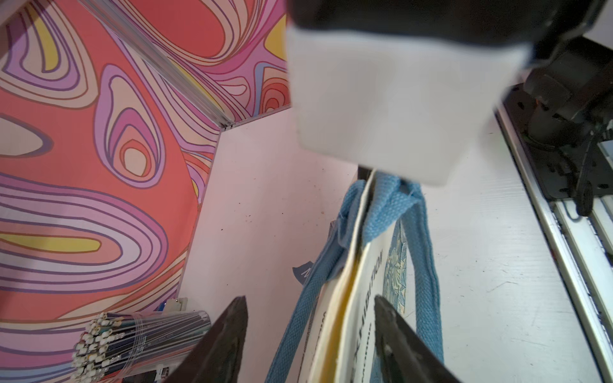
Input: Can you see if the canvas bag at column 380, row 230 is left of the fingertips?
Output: No
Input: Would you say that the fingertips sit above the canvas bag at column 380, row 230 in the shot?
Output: No.
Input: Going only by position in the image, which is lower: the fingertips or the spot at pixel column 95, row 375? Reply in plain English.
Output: The spot at pixel column 95, row 375 is lower in the image.
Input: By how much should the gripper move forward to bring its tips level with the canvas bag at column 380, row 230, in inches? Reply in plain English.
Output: The along-axis distance from the fingertips to the canvas bag at column 380, row 230 works out to 0.6 inches.
